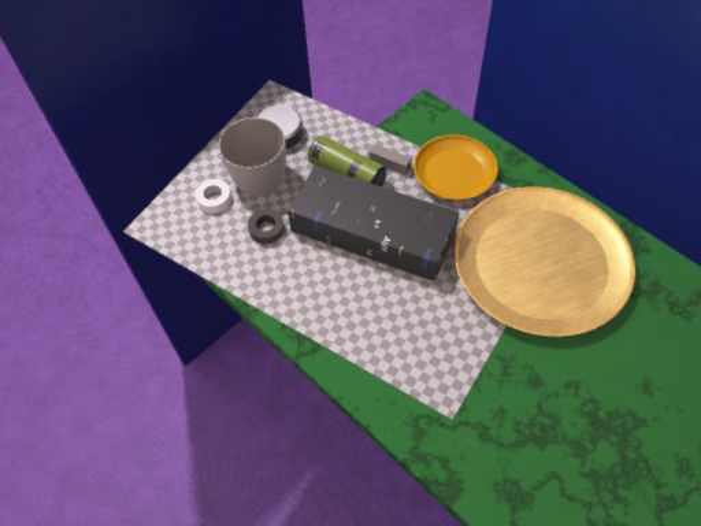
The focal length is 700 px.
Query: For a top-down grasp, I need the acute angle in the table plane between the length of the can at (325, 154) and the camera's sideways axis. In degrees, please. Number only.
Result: 35
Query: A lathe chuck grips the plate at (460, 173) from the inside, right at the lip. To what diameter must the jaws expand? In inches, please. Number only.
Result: 5.4
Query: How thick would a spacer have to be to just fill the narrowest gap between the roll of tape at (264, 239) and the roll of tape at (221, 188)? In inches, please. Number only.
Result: 2.2
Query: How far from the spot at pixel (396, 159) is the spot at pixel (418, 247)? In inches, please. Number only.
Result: 8.1
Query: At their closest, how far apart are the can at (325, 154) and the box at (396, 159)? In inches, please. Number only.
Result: 0.8
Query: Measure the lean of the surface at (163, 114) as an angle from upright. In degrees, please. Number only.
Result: 0
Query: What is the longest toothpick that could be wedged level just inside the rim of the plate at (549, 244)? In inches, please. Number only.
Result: 10.8
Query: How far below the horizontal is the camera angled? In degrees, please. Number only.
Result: 58
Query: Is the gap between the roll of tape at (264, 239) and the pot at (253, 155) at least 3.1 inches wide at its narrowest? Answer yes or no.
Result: No
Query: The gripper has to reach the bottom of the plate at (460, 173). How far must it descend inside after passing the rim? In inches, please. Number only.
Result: 0.6
